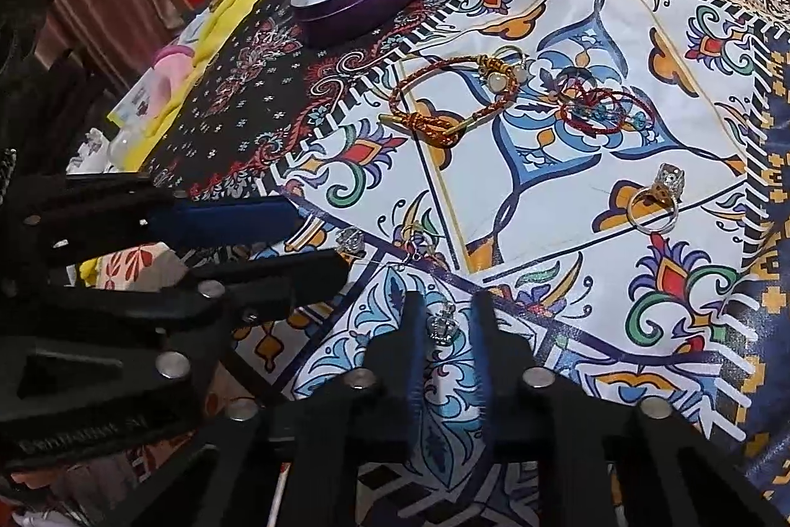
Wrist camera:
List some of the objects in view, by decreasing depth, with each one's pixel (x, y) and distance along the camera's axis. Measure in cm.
1. red braided bracelet: [500, 77], 18.1 cm
2. red braided bracelet: [585, 99], 16.8 cm

